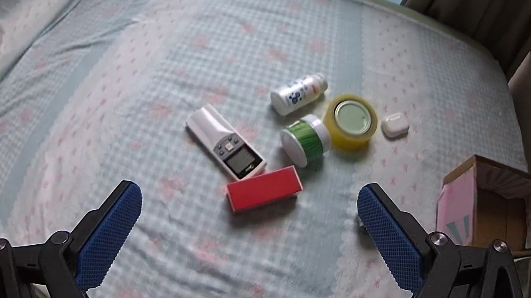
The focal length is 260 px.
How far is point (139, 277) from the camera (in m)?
0.297
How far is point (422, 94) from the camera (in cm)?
49.7
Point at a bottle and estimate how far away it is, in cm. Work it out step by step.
Pixel: (299, 94)
Opposite edges: (293, 81), (305, 106)
Apparent size = √((305 − 293)² + (106 − 81)²) = 28 px
True size ≈ 4.8 cm
Depth = focal length × true size / apparent size = 260 × 4.8 / 28 = 44.6 cm
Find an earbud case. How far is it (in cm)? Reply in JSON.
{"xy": [395, 125], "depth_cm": 43.9}
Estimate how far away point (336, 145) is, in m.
0.431
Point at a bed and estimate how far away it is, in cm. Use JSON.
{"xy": [125, 73], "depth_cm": 51.7}
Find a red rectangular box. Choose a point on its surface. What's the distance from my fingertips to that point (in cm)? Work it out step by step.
Where the fingertips would meet: pixel (250, 178), depth ≈ 13.1 cm
Red rectangular box: pixel (262, 189), depth ≈ 35.4 cm
Forward = object depth − fingertip depth = 35.4 − 13.1 = 22.3 cm
Right of the fingertips ≈ 1.8 cm
Down from the fingertips ≈ 7.7 cm
Distance = √(forward² + right² + down²) = √(22.3² + 1.8² + 7.7²) = 23.7 cm
